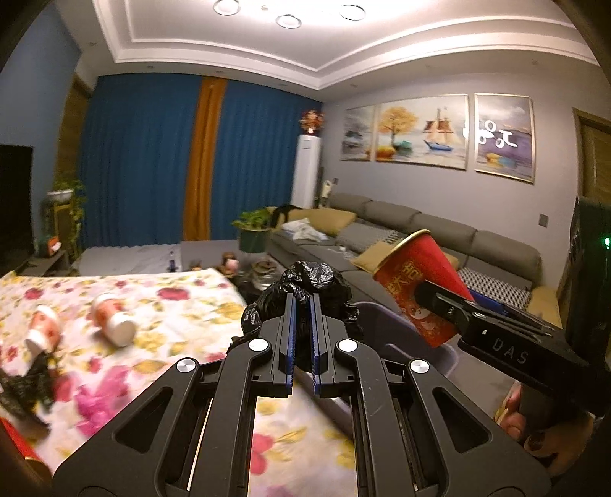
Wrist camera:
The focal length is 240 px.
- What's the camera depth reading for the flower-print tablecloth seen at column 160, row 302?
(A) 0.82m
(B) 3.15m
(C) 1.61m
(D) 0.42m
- D
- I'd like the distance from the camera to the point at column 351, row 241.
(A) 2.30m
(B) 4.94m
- A
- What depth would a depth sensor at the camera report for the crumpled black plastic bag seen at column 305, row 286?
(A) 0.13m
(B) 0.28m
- A
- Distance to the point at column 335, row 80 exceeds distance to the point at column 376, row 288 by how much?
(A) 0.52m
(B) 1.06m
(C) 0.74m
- B
